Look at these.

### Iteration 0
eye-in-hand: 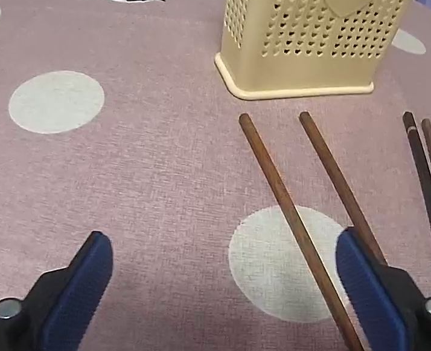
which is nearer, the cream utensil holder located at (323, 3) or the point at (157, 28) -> The cream utensil holder located at (323, 3)
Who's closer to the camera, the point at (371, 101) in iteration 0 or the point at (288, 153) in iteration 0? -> The point at (288, 153) in iteration 0

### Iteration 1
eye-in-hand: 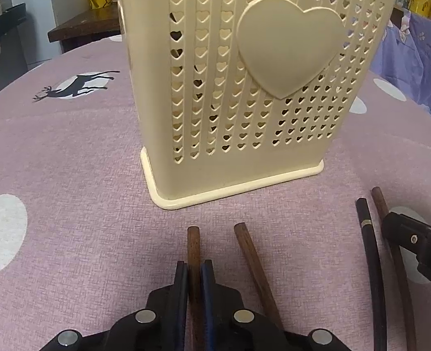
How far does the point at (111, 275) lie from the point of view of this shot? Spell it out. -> Twelve centimetres
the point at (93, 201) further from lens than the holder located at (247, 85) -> Yes
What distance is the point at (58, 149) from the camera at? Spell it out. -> Eighteen centimetres

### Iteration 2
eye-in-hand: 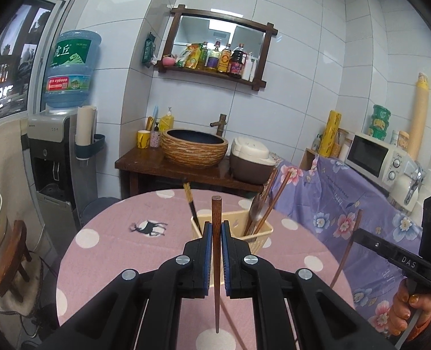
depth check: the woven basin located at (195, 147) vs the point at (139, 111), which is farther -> The point at (139, 111)
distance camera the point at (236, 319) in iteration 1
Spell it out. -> Seven centimetres
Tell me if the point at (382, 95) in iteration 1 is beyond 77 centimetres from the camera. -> No
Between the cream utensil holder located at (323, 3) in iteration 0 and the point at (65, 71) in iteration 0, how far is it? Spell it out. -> Twenty centimetres
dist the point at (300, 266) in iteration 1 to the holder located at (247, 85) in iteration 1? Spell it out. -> Ten centimetres
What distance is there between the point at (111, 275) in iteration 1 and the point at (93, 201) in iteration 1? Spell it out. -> Six centimetres
